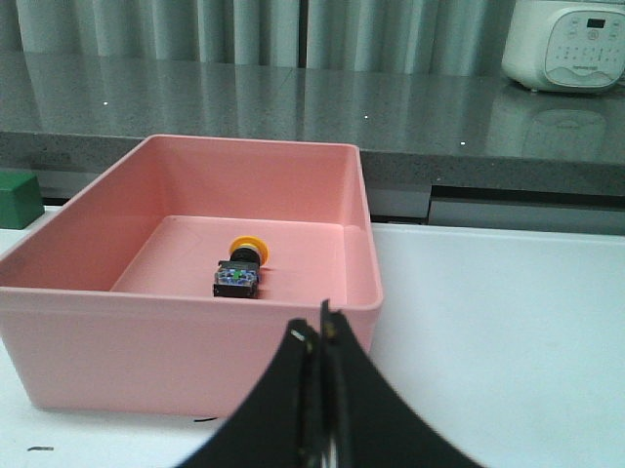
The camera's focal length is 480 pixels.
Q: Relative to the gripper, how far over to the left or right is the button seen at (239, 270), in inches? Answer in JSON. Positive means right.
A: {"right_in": -2.7}
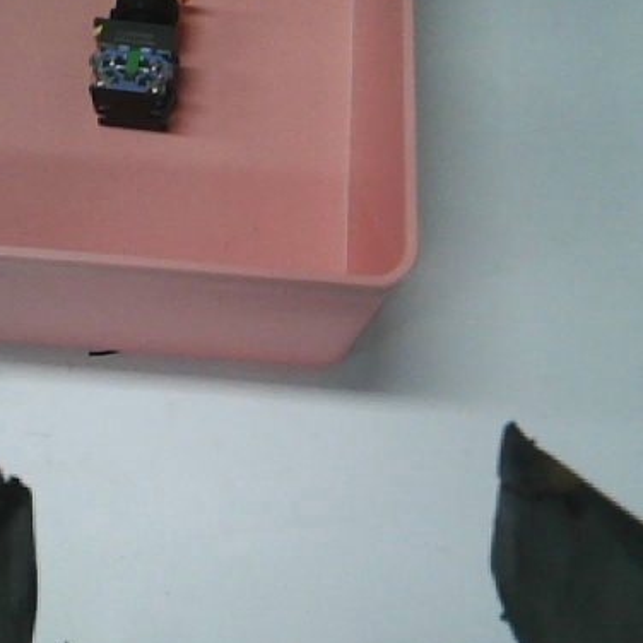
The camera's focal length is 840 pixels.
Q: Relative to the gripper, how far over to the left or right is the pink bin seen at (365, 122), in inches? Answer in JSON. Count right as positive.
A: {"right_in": 1.9}
